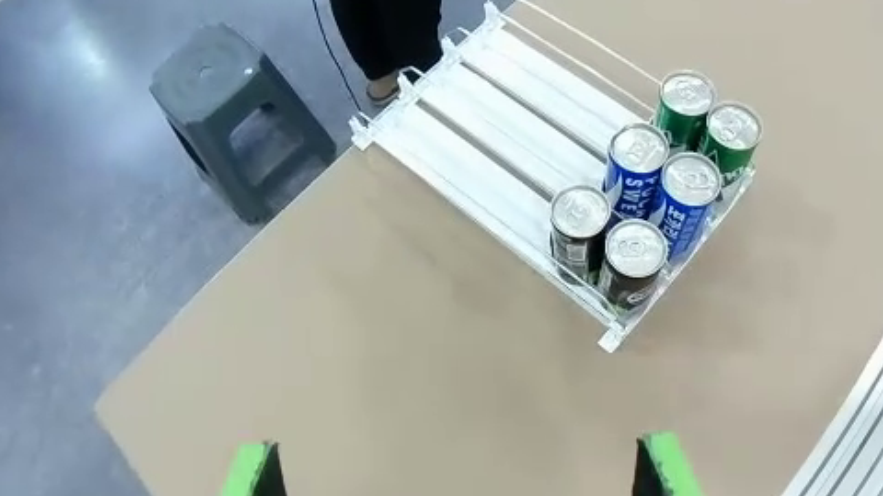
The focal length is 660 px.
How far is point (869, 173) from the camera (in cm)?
66.3
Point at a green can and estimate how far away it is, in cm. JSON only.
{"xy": [688, 92], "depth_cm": 57.0}
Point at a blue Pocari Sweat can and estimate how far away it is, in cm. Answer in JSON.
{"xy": [639, 147], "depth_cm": 55.2}
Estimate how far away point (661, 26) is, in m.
0.776
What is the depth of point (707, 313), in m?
0.628
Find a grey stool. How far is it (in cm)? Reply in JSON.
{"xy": [219, 81], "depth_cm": 146.9}
